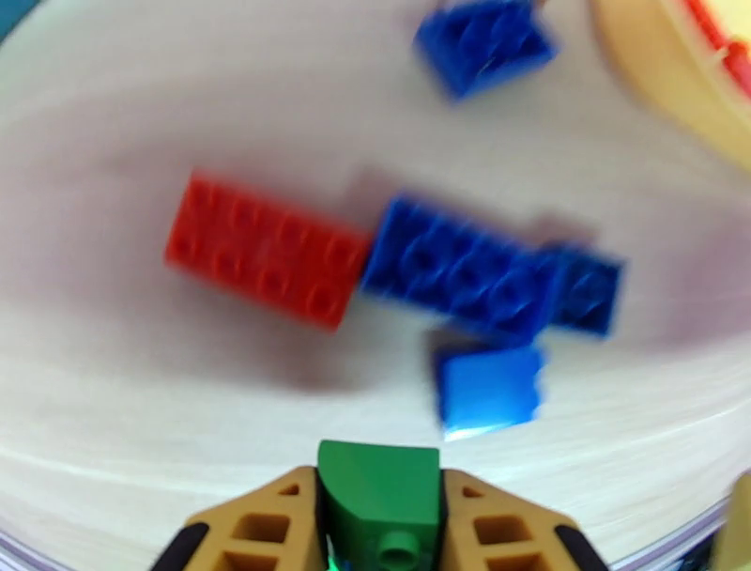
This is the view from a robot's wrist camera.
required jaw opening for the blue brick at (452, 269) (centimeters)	3.0
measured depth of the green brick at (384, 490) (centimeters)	7.3
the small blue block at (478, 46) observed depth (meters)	0.118
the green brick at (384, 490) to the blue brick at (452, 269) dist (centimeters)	7.3
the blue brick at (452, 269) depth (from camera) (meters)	0.123
